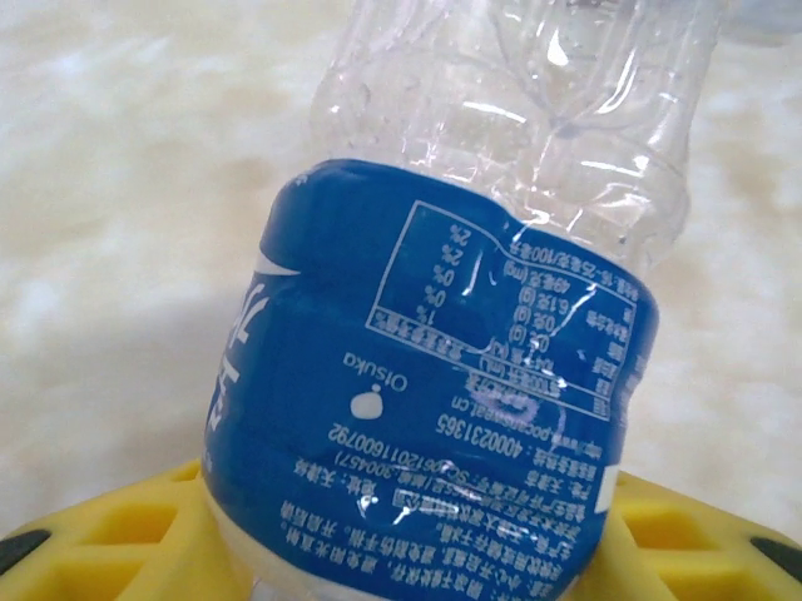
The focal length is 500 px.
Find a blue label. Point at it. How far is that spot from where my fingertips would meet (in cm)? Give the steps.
Where the fingertips would meet: pixel (396, 484), depth ~ 9.4 cm
Blue label: pixel (435, 359), depth ~ 6.3 cm
Ahead = object depth - fingertip depth = 6.3 - 9.4 = -3.1 cm
Right of the fingertips ~ 0.5 cm
Down from the fingertips ~ -2.7 cm
Distance = sqrt(ahead**2 + right**2 + down**2) = sqrt((-3.1)**2 + 0.5**2 + (-2.7)**2) = 4.1 cm
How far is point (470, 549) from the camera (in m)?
0.060
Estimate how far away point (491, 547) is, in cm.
6.1
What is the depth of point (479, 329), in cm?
6.4
